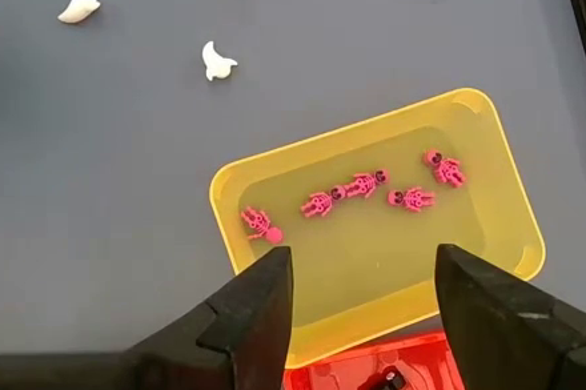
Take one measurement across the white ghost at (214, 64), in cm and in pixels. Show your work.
Actual span ≈ 2.5 cm
Endpoints: (202, 54), (228, 75)
Span in pixels = √((228 − 202)² + (75 − 54)²) = 33 px
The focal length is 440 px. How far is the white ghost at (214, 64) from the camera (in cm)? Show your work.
Depth = focal length × actual span ÷ span in pixels = 440 × 2.5 ÷ 33 = 33.3 cm
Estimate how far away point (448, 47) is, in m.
0.341
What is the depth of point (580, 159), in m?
0.342
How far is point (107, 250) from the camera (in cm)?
31.1
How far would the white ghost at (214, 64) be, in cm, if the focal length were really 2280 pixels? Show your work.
Depth = focal length × actual span ÷ span in pixels = 2280 × 2.5 ÷ 33 = 172.7 cm
